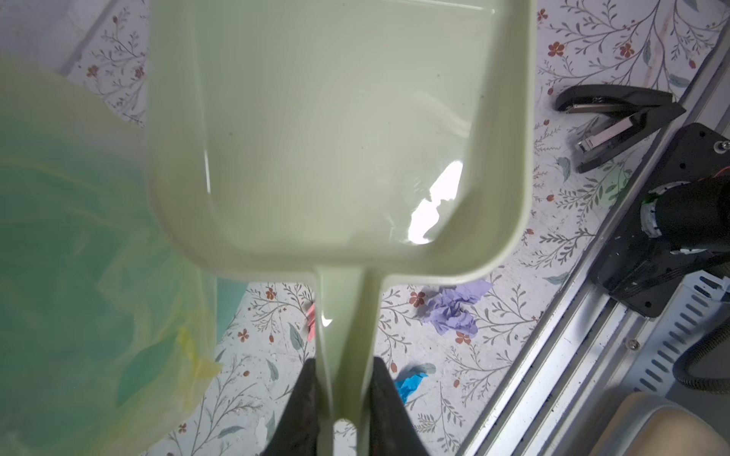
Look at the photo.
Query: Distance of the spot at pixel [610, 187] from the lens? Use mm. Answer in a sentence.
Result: Relative to the camera, the spot at pixel [610, 187] sits at a depth of 290 mm.
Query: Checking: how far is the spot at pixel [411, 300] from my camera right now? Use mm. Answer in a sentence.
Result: The photo places the spot at pixel [411, 300] at a depth of 301 mm.
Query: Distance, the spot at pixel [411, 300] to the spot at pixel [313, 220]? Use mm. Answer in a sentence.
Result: Between the spot at pixel [411, 300] and the spot at pixel [313, 220], the distance is 241 mm.
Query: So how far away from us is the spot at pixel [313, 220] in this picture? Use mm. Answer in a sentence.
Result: The spot at pixel [313, 220] has a depth from the camera of 95 mm.
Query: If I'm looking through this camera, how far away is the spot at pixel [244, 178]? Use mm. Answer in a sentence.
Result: Looking through the camera, the spot at pixel [244, 178] is about 92 mm away.
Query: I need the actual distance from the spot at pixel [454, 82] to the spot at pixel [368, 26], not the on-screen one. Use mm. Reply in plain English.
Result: Straight-line distance, the spot at pixel [454, 82] to the spot at pixel [368, 26]: 37 mm.
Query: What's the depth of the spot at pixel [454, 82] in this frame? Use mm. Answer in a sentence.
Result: The distance from the camera to the spot at pixel [454, 82] is 96 mm.
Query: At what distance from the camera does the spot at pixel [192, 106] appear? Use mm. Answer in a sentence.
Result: Along the camera's viewing axis, the spot at pixel [192, 106] is 88 mm out.
